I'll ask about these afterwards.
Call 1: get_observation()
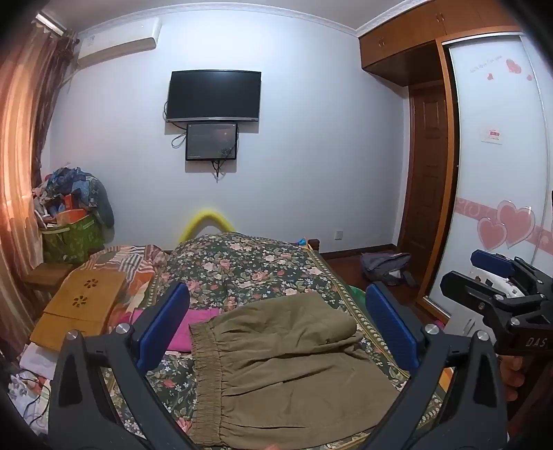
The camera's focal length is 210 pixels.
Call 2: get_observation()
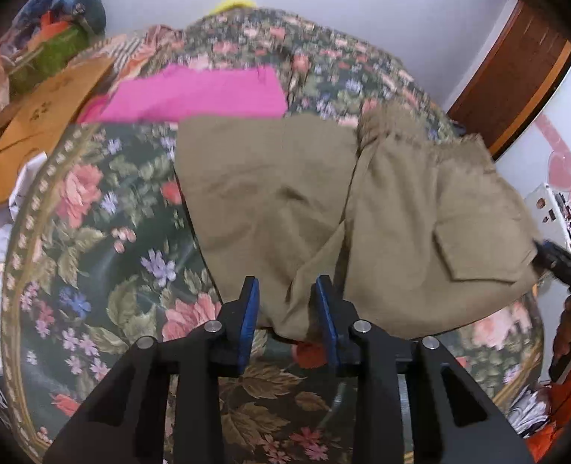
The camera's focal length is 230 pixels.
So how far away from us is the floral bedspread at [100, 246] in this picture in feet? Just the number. 0.4
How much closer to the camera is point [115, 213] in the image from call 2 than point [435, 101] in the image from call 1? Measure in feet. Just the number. 4.4
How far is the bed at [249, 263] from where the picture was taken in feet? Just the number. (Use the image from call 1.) 2.7
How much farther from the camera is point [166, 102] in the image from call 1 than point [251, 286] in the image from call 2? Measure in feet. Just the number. 3.9
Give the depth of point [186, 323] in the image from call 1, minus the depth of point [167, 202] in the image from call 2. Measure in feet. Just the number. 1.1
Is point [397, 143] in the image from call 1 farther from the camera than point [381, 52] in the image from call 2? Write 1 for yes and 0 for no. 1
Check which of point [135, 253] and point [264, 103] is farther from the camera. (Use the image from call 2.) point [264, 103]
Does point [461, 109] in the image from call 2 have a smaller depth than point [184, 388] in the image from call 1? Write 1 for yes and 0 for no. 0
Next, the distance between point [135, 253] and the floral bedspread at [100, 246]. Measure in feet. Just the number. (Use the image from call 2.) 0.1
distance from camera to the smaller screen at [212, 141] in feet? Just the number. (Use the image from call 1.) 4.7
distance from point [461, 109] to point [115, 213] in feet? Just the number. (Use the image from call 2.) 8.5
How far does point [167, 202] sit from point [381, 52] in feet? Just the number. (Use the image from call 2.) 2.3
